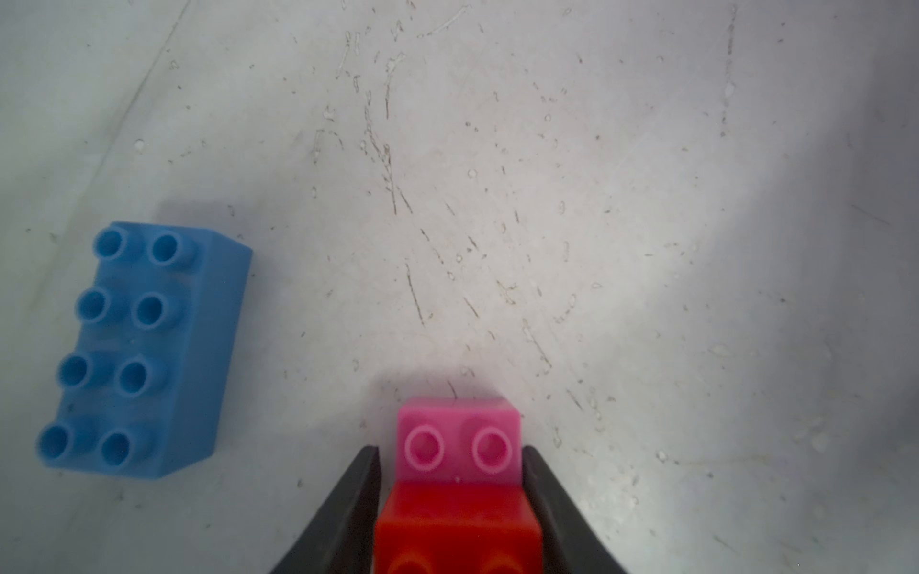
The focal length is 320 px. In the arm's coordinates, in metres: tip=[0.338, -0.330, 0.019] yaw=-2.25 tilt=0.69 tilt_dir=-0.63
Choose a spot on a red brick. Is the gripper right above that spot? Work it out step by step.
Red brick: at (458, 521)
Going straight down, the gripper lands at: (452, 465)
Gap right in the picture ~ 0.002 m
Gap up in the picture ~ -0.004 m
Picture right, in the arm's axes = (cos(yaw), sin(yaw)) = (cos(-2.25), sin(-2.25)) = (-0.628, -0.778)
Picture up, in the arm's axes = (-sin(yaw), cos(yaw)) = (0.778, -0.628)
Move = gap right * picture right + gap up * picture up = 0.002 * (-0.628, -0.778) + (-0.004) * (0.778, -0.628) = (-0.004, 0.001) m
Target = tip + move = (0.338, -0.330) + (-0.004, 0.001) = (0.334, -0.329) m
Length of the move = sqrt((-0.004)**2 + 0.001**2) = 0.004 m
Lined up (within 0.02 m)? 0.004 < 0.02, so yes
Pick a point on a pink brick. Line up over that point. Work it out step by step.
Pink brick: at (458, 438)
Going straight down, the gripper lands at: (452, 465)
Gap right in the picture ~ 0.002 m
Gap up in the picture ~ 0.009 m
Picture right, in the arm's axes = (cos(yaw), sin(yaw)) = (cos(-2.25), sin(-2.25)) = (-0.628, -0.778)
Picture up, in the arm's axes = (-sin(yaw), cos(yaw)) = (0.778, -0.628)
Move = gap right * picture right + gap up * picture up = 0.002 * (-0.628, -0.778) + 0.009 * (0.778, -0.628) = (0.006, -0.007) m
Target = tip + move = (0.338, -0.330) + (0.006, -0.007) = (0.344, -0.337) m
Length of the move = sqrt(0.006**2 + (-0.007)**2) = 0.009 m
Lined up to begin with (within 0.02 m)? 0.009 < 0.02, so yes
